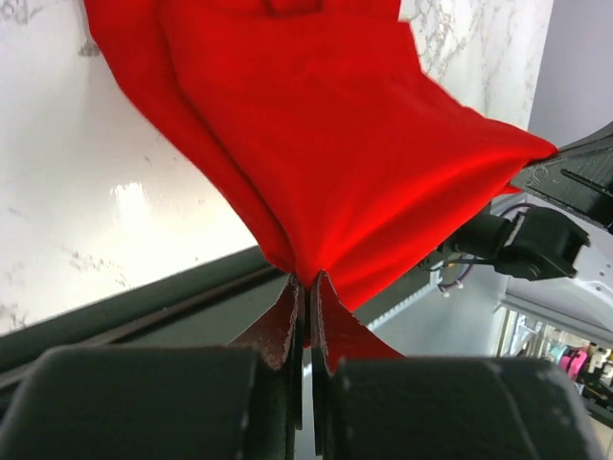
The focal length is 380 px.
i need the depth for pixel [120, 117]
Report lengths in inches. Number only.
8.2
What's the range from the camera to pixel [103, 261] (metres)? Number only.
0.223
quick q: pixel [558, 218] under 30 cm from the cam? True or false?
false
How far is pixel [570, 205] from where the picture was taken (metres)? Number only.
0.276
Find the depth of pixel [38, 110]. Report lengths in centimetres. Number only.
18.1
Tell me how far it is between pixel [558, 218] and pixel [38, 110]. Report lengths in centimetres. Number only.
50.9
